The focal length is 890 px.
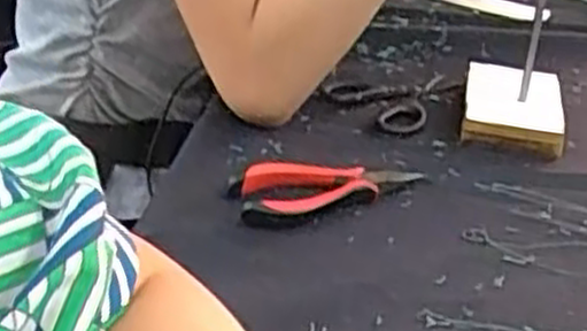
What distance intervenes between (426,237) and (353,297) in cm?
7.3

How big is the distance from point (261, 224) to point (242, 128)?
4.04 inches

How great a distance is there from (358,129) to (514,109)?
11.6 cm

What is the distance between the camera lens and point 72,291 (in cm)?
27.2

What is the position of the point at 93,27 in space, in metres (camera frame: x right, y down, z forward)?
(-0.145, -0.101, 0.657)

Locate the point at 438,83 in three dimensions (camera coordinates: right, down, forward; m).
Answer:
(0.111, -0.063, 0.677)

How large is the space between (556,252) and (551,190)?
64 millimetres

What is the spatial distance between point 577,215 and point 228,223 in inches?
8.25

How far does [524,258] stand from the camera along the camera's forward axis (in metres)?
0.49

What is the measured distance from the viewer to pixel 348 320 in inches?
17.29

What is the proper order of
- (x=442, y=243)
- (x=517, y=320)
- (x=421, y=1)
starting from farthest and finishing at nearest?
(x=421, y=1) → (x=442, y=243) → (x=517, y=320)

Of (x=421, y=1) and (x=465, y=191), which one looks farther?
(x=421, y=1)

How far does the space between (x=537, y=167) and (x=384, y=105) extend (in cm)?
11.9

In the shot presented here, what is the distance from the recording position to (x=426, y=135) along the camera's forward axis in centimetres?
59.6

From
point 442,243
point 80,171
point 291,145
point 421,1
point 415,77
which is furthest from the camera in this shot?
point 421,1

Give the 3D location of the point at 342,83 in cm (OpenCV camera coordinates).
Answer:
(3.6, -6.0, 64.8)

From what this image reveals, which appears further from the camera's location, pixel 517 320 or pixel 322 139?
pixel 322 139

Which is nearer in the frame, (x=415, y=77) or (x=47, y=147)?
(x=47, y=147)

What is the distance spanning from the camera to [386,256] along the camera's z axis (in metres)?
0.49

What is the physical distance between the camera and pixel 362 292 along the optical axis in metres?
0.46

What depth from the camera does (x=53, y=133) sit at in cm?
31.0

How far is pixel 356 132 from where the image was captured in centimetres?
59.9

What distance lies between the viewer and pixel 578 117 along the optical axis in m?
0.67
